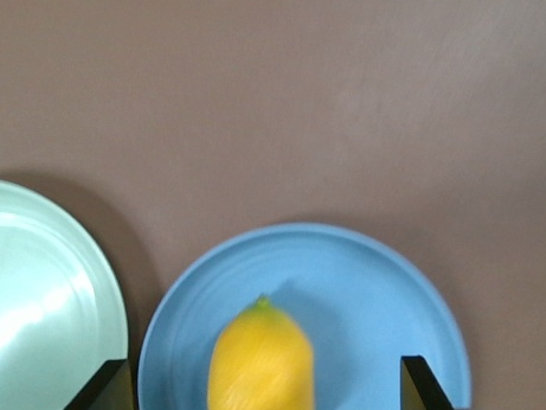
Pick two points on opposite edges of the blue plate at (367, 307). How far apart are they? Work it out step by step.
Real size ≈ 19.2 cm
Edges: (142, 351), (464, 351)
Size in the image = 464 − 142 = 322 px
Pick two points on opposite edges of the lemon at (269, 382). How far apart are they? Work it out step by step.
Real size ≈ 5.8 cm
Edges: (209, 382), (313, 382)
Size in the image = 313 − 209 = 104 px
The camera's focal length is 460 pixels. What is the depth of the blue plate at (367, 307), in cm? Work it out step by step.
Distance from the camera = focal length × real size ÷ size in the image = 460 × 19.2 ÷ 322 = 27.4 cm
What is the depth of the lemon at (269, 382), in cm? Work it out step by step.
Distance from the camera = focal length × real size ÷ size in the image = 460 × 5.8 ÷ 104 = 25.7 cm
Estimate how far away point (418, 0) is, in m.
0.291
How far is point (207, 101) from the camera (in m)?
0.299
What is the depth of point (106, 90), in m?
0.302
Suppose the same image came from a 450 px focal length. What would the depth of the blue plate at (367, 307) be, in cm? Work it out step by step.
Distance from the camera = focal length × real size ÷ size in the image = 450 × 19.2 ÷ 322 = 26.8 cm
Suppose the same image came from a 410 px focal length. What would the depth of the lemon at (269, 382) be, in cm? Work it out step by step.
Distance from the camera = focal length × real size ÷ size in the image = 410 × 5.8 ÷ 104 = 22.9 cm
